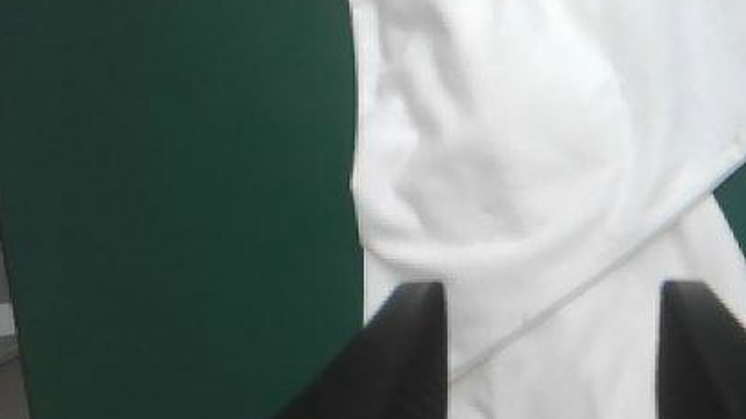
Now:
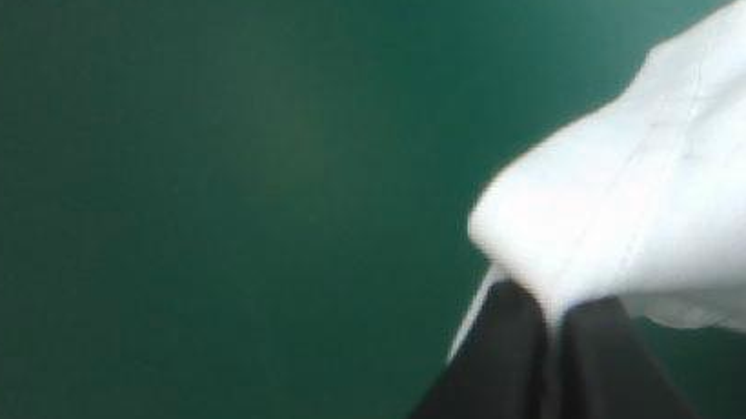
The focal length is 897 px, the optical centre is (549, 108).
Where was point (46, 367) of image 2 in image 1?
[160, 323]
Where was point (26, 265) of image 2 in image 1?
[143, 217]
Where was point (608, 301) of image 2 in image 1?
on the gripper
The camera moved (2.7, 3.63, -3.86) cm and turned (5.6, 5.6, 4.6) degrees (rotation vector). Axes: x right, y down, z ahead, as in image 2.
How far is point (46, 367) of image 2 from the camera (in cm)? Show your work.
Match in image 1: (160, 323)
Lens distortion: small
With the camera's turn undone = (160, 323) rotated by (-5.6, -5.6, -4.6) degrees = (60, 469)
Parallax in y = 469 − 367 = 102 px
Pixels from centre = 469 − 108 = 361 px
Depth = (focal length × move down − pixels from centre × move ahead) ÷ parallax = (897 × 3.63 − 361 × (-3.86)) ÷ 102 = (3256.11 − (-1393.46)) ÷ 102 = 4649.57 ÷ 102 = 45.6 cm
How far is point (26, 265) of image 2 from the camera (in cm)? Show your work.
Match in image 1: (143, 217)
Lens distortion: too large to triangulate
Depth ≈ 47.1 cm
